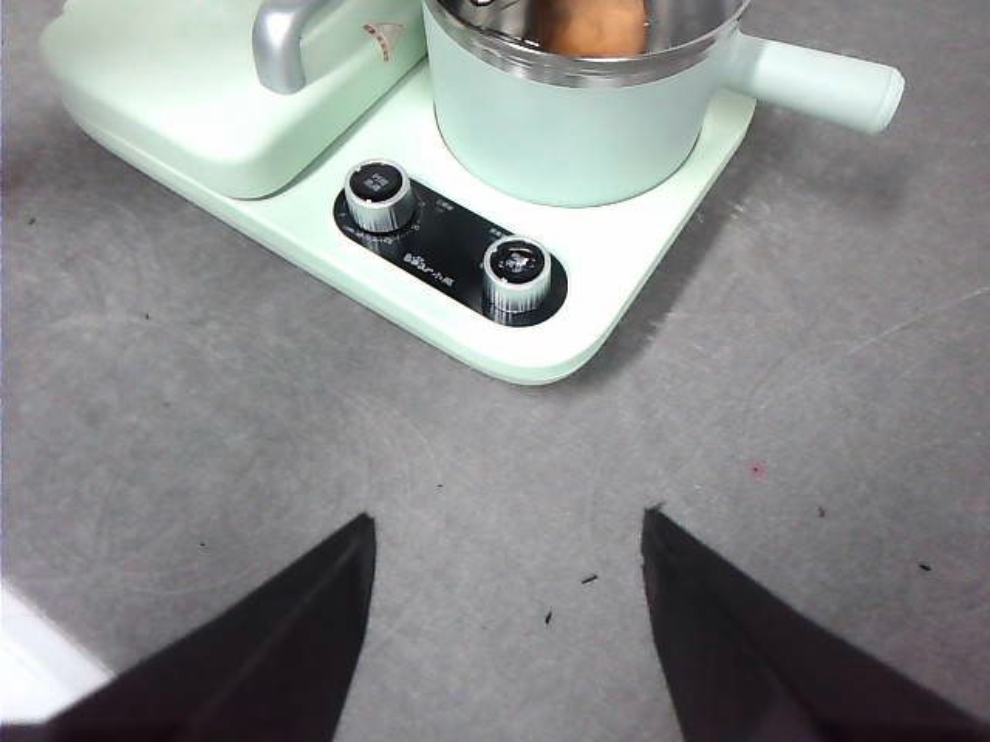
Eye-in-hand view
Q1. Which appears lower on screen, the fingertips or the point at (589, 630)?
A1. In the camera image, the point at (589, 630) appears lower than the fingertips.

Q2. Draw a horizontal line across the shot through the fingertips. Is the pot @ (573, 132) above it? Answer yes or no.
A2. Yes.

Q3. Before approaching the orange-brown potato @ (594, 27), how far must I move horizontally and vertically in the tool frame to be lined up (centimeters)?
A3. It's 4.1 centimeters right and 10.3 centimeters up in the gripper's frame.

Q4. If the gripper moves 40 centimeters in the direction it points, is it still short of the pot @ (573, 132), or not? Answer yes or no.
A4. no

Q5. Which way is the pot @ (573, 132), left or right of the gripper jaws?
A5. Going by the photo, right.

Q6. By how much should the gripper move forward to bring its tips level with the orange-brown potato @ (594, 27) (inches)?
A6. Looks like 10.2 inches.

